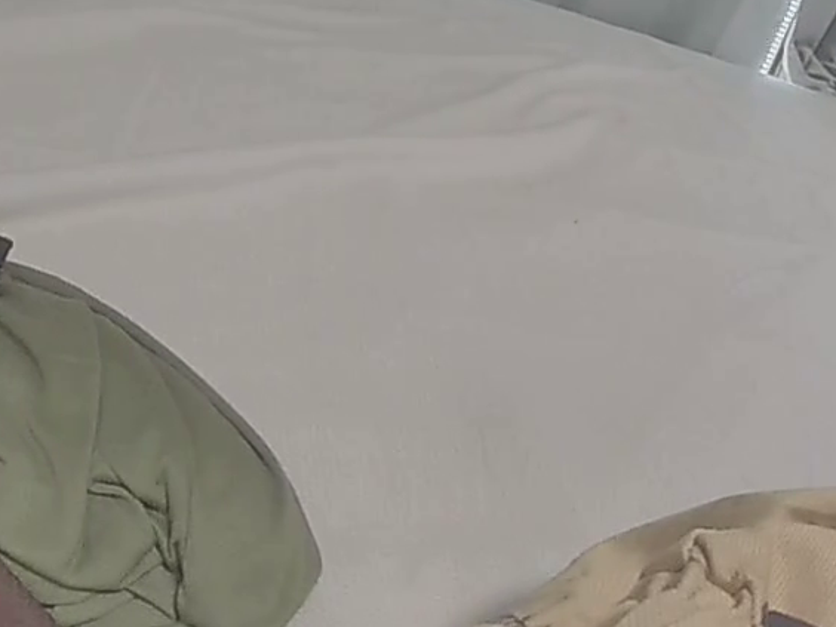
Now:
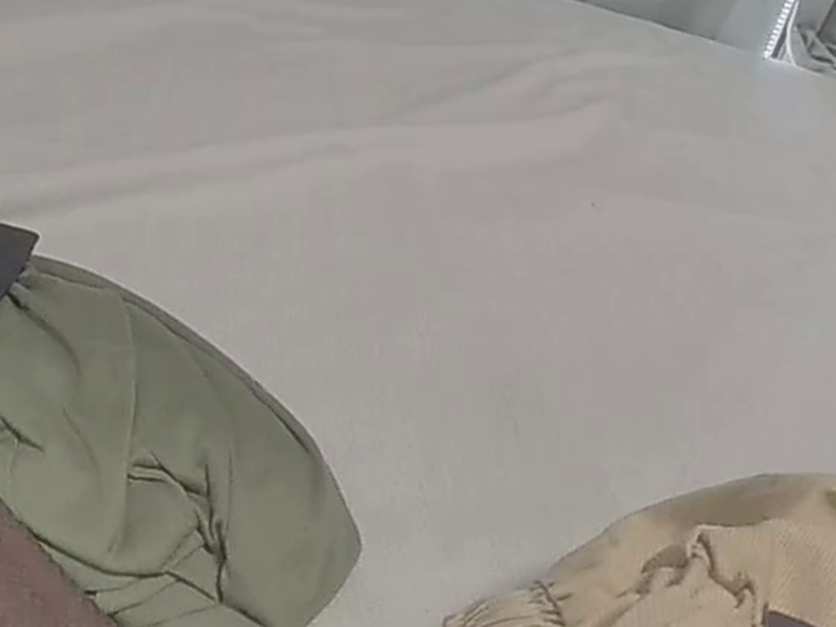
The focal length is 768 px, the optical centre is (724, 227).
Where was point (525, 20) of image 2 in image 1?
[520, 30]
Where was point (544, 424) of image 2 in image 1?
[514, 446]
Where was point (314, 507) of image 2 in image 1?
[275, 527]
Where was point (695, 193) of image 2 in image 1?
[682, 211]
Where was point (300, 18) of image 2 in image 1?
[291, 24]
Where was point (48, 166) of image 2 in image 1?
[28, 170]
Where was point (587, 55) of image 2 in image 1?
[580, 68]
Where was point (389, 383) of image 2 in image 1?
[359, 400]
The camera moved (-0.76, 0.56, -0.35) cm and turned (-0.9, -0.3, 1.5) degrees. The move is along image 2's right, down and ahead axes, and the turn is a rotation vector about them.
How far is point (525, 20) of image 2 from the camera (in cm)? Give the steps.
In image 1: (520, 30)
Lens distortion: small
Corrected for the turn = (520, 30) rotated by (0.9, 0.3, -1.5) degrees = (518, 23)
Disparity in x = 518 - 525 = -7 px, too small to triangulate
Depth ~ 90.3 cm
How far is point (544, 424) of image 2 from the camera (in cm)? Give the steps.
In image 1: (514, 446)
Lens distortion: too large to triangulate
Depth ~ 30.9 cm
